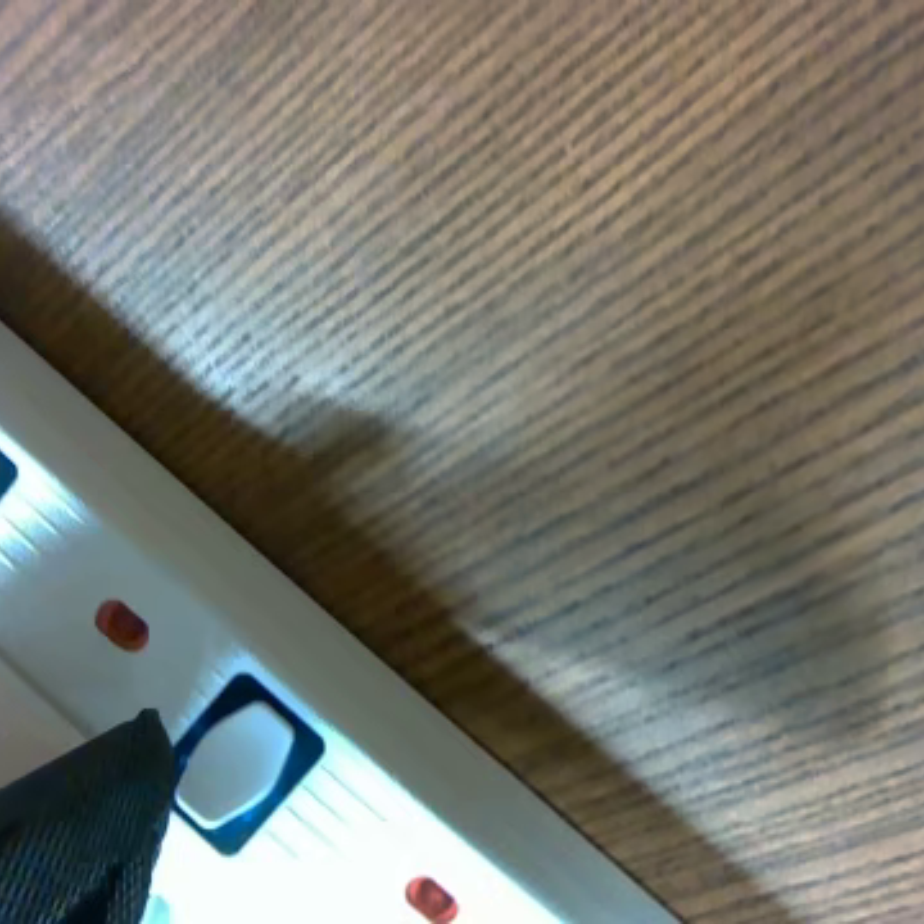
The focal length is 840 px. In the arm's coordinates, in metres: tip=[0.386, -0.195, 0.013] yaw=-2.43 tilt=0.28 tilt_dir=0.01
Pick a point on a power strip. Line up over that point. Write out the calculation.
Power strip: at (409, 838)
Where the gripper would land: (585, 670)
Offset right in the picture: about -0.019 m
Offset up in the picture: about -0.016 m
Picture right, in the arm's axes = (cos(yaw), sin(yaw)) = (cos(-2.43), sin(-2.43)) = (-0.757, -0.653)
Picture up, in the arm's axes = (-sin(yaw), cos(yaw)) = (0.653, -0.757)
Move = offset right * picture right + offset up * picture up = -0.019 * (-0.757, -0.653) + (-0.016) * (0.653, -0.757) = (0.004, 0.025) m
Goal = tip + move = (0.386, -0.195) + (0.004, 0.025) = (0.390, -0.170) m
Length of the move = sqrt(0.004^2 + 0.025^2) = 0.025 m
Already lined up (within 0.02 m)? 0.025 >= 0.02, so no
